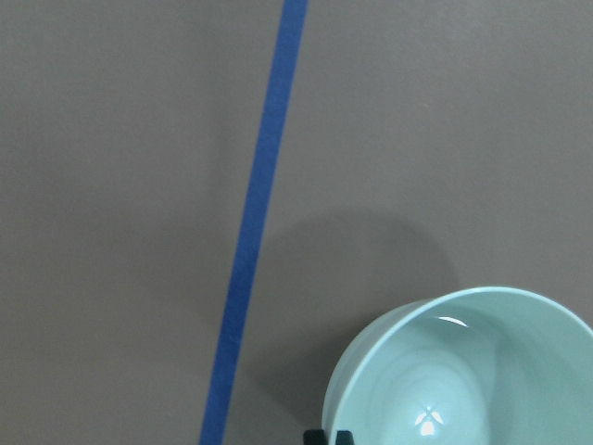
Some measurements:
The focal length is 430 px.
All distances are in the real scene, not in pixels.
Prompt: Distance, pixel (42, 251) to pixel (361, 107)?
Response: About 0.148 m.

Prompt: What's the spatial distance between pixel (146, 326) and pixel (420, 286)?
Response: My estimate is 0.127 m.

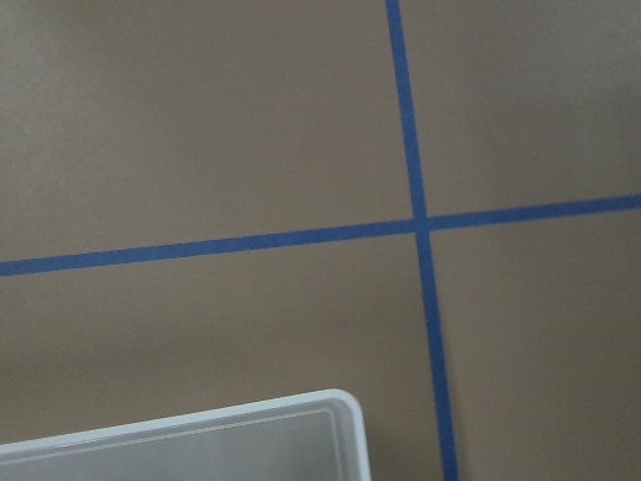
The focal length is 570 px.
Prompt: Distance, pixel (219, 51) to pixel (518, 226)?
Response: About 0.251 m.

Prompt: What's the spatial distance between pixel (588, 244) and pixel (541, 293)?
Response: My estimate is 0.049 m.

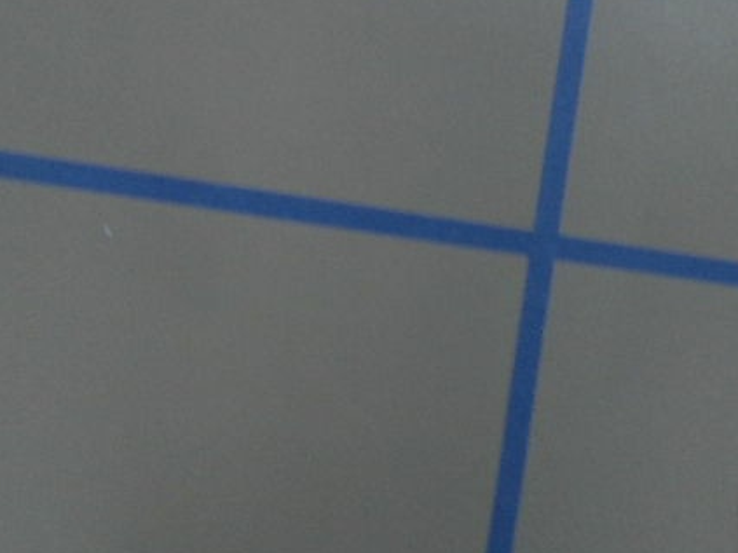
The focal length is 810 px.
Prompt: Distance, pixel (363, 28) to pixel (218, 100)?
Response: About 0.060 m.

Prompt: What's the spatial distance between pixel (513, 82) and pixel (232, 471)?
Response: My estimate is 0.179 m.

